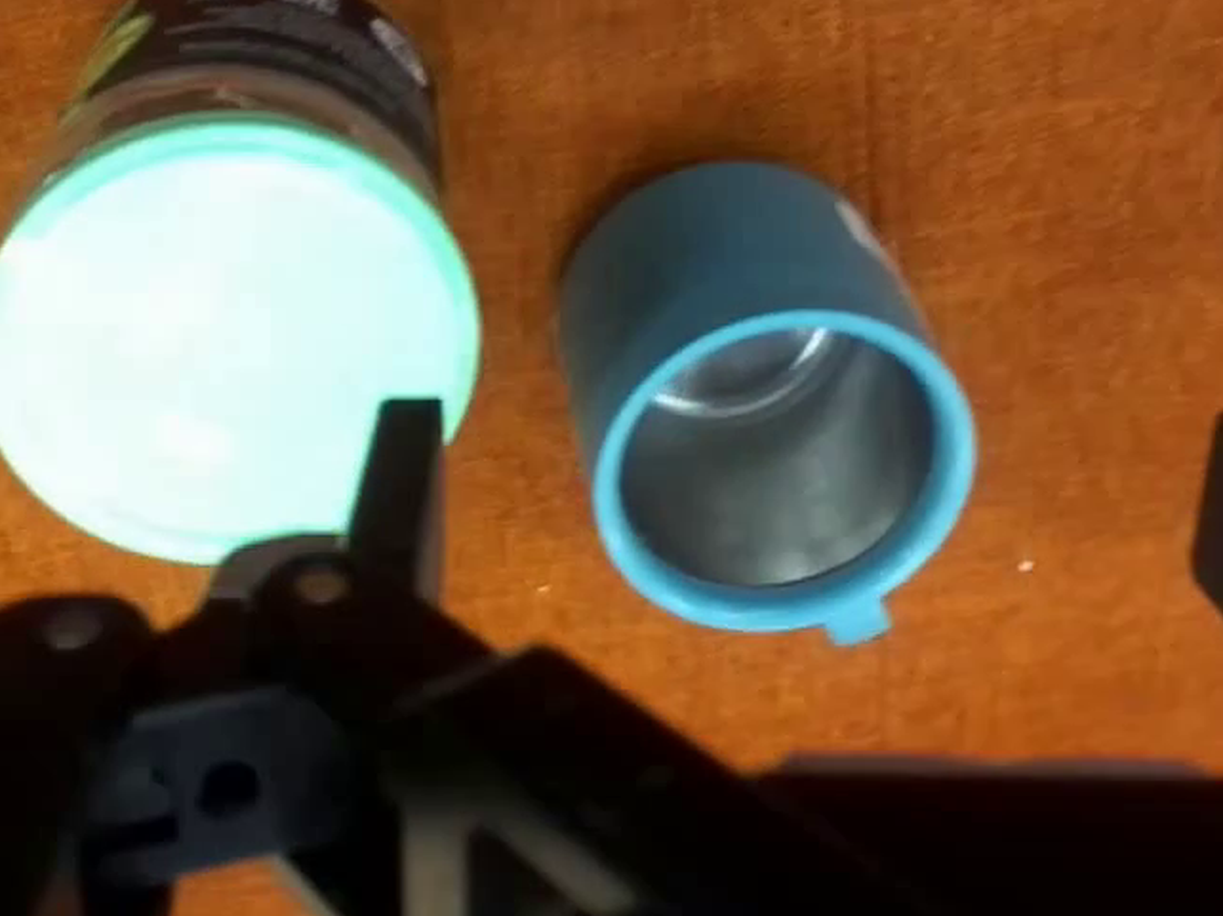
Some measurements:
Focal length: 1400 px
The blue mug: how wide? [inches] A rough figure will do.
3 inches, roughly.

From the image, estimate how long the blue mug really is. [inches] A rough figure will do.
4 inches end to end.

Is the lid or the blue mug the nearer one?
Closer: the lid

